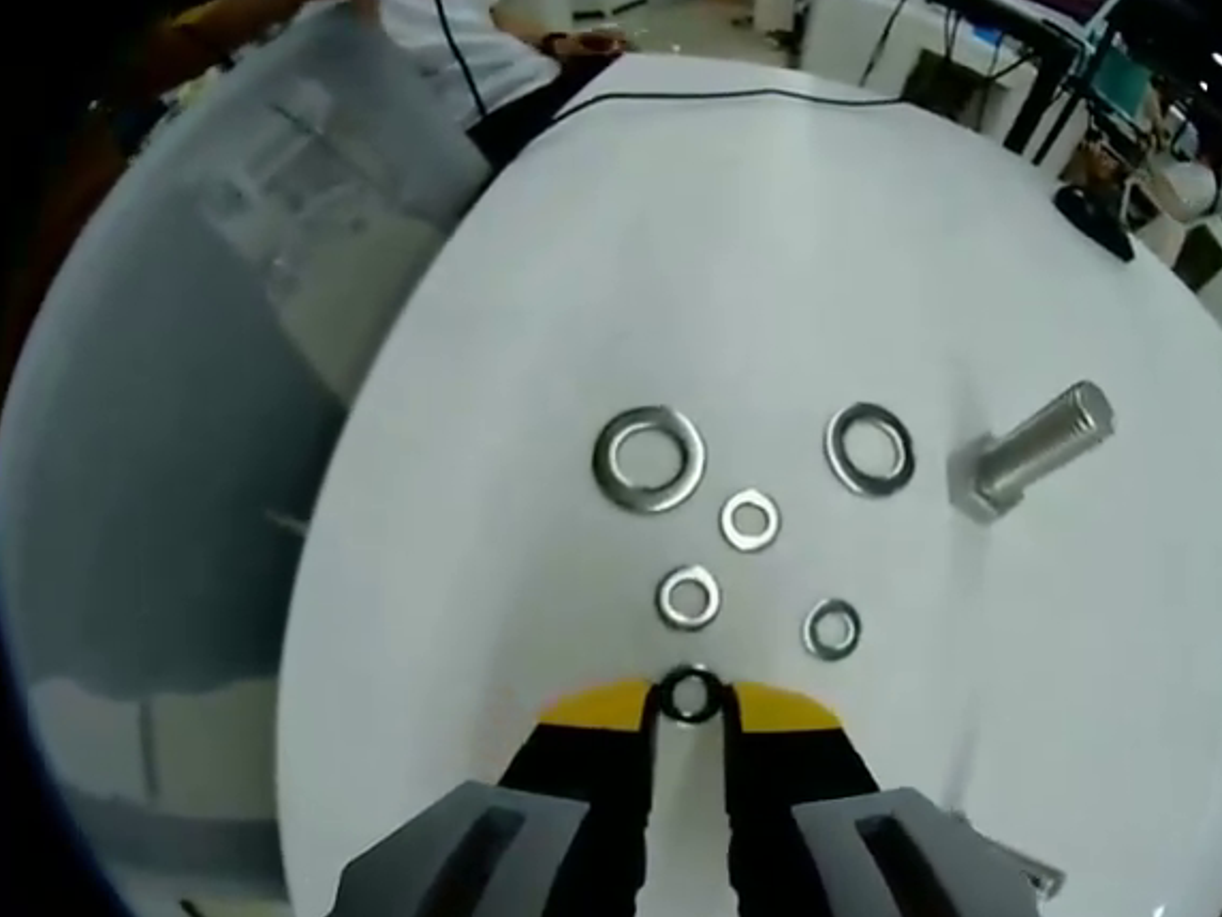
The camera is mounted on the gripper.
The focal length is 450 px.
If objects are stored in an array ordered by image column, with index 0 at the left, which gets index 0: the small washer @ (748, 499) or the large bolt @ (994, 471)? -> The small washer
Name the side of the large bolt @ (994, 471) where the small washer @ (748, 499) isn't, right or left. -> Right
